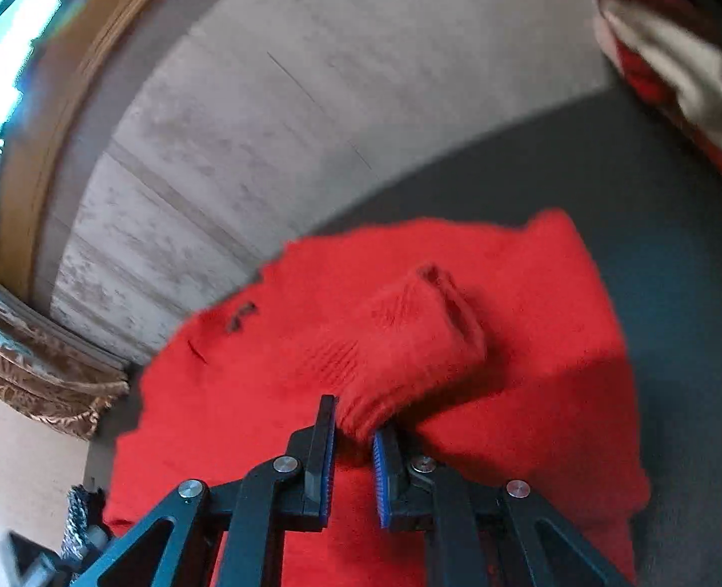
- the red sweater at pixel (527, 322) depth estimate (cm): 13.9
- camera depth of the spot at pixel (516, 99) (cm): 20.8
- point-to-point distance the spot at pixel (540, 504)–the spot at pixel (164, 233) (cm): 40.4
